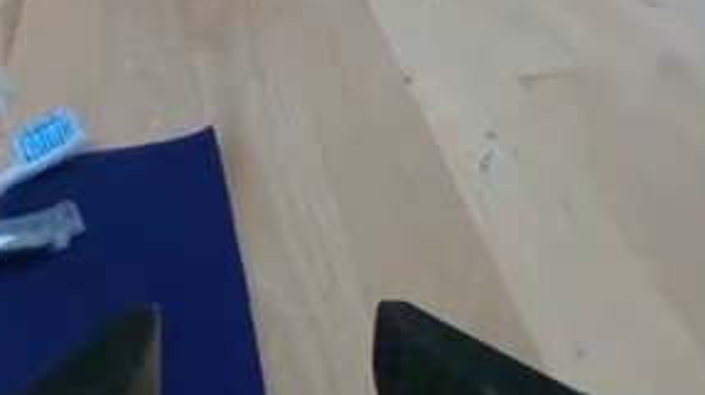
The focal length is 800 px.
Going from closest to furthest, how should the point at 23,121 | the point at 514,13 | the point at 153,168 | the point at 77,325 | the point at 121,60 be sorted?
1. the point at 77,325
2. the point at 153,168
3. the point at 23,121
4. the point at 121,60
5. the point at 514,13

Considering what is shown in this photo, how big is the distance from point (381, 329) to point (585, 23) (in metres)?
0.34

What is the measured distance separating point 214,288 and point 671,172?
0.18 m

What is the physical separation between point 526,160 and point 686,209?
57mm

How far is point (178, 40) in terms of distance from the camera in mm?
396

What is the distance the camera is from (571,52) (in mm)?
391

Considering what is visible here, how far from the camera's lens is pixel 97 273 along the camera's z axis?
27.2cm

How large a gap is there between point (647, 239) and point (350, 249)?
0.334 feet

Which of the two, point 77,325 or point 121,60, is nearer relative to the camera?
point 77,325

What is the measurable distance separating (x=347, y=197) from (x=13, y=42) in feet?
0.68

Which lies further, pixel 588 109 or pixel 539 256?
pixel 588 109

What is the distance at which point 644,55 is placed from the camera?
1.281ft

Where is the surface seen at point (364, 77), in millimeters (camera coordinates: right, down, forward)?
(4, -55, 373)

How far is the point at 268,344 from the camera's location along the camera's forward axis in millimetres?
257

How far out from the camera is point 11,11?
0.42m

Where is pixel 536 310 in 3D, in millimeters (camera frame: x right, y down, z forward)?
(57, 36, 274)

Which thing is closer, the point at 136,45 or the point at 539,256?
the point at 539,256

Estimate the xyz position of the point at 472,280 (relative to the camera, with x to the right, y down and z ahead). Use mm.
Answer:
(38, 28, 282)

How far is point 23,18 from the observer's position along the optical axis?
41.1 centimetres

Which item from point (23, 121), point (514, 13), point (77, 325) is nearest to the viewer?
point (77, 325)

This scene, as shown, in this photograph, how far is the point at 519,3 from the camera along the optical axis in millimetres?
425

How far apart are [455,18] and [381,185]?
0.13m

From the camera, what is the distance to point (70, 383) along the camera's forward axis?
7.5cm
